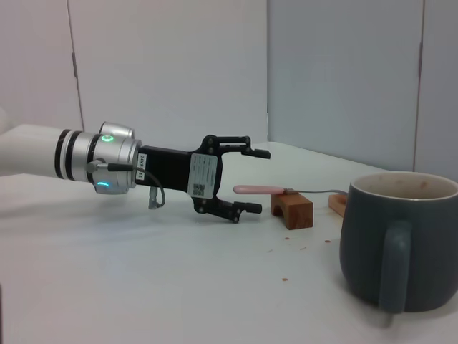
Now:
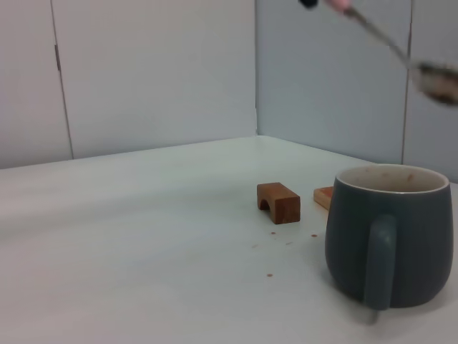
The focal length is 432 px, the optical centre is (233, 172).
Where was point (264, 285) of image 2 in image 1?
[280, 289]
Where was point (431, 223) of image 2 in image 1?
[444, 229]
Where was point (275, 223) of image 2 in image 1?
[289, 228]
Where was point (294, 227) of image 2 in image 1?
[307, 233]
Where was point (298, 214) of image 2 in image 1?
[311, 220]
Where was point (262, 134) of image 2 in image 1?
[274, 140]
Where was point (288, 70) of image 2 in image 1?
[299, 77]
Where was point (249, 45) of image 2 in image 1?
[261, 53]
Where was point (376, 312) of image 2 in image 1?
[390, 316]
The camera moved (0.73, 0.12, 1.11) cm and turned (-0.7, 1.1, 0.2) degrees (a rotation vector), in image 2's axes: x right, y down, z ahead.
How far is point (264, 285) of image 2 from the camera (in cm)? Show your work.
In image 1: (280, 289)
Lens distortion: small
With the camera's turn undone = (280, 289) rotated by (0.7, -1.1, -0.2) degrees = (272, 283)
Disparity in x = 272 - 264 = 8 px, too small to triangulate
Depth ≈ 35.0 cm
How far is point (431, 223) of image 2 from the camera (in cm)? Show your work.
In image 1: (444, 229)
Lens distortion: small
With the camera's turn undone = (444, 229) rotated by (0.7, -1.1, -0.2) degrees = (434, 222)
Disparity in x = 434 - 431 = 3 px, too small to triangulate
Depth ≈ 29.2 cm
